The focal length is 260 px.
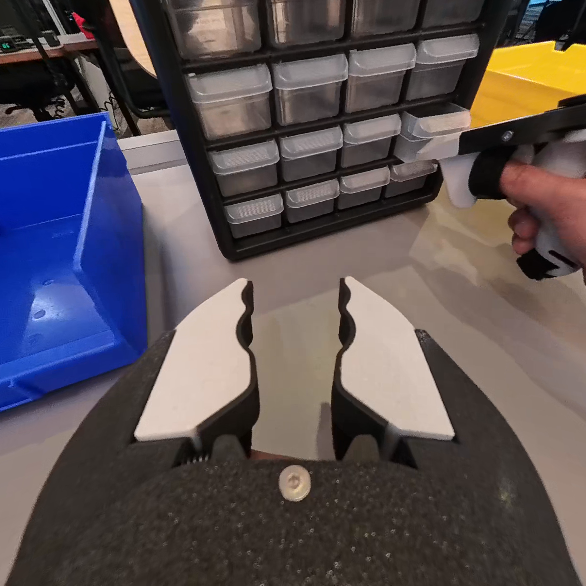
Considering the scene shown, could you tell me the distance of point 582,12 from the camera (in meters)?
2.201

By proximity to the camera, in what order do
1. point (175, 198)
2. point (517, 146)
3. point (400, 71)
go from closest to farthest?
point (517, 146) < point (400, 71) < point (175, 198)

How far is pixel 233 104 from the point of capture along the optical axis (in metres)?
0.193

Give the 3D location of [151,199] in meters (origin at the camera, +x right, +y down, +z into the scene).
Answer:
(-0.199, -0.132, 0.382)

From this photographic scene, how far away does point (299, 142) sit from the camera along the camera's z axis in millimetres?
223

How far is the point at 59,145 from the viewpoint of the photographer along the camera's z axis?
1.033ft

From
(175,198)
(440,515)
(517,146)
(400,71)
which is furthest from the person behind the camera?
(175,198)

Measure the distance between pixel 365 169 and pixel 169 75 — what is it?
179 mm

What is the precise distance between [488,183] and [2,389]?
34.7cm

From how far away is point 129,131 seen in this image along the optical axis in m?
2.423

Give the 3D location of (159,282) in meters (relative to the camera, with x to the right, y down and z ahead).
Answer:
(-0.135, -0.010, 0.273)

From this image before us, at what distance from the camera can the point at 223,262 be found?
0.939ft

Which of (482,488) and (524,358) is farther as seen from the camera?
(524,358)

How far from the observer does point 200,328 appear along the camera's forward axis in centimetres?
9.3

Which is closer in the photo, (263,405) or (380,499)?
(380,499)

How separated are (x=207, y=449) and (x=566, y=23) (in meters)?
4.225

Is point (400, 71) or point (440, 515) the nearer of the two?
point (440, 515)

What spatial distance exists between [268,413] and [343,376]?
127 mm

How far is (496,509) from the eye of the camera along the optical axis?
4.7cm

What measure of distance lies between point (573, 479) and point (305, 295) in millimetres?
210

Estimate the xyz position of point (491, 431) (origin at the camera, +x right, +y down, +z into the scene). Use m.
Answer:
(0.046, 0.032, 0.059)

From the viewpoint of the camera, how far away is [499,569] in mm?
38

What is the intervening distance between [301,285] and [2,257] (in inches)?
13.70
